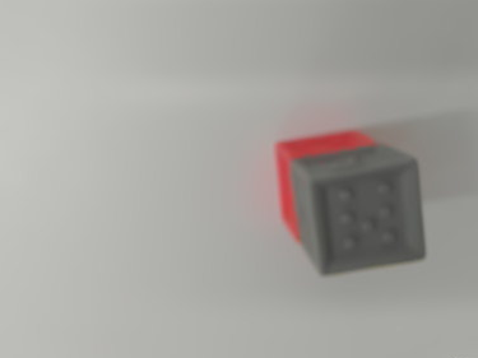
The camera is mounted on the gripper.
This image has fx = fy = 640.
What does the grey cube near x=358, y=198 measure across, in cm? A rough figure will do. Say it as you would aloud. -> six centimetres
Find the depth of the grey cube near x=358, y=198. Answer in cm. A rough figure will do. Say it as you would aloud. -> thirty-three centimetres
